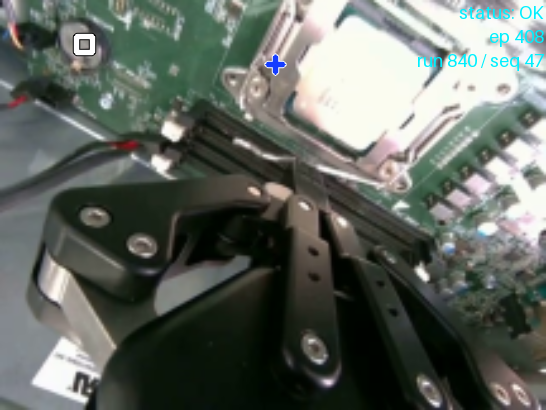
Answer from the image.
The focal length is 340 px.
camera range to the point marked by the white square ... 5.9 inches
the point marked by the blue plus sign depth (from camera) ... 5.4 inches
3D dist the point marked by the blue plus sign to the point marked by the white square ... 3.5 inches
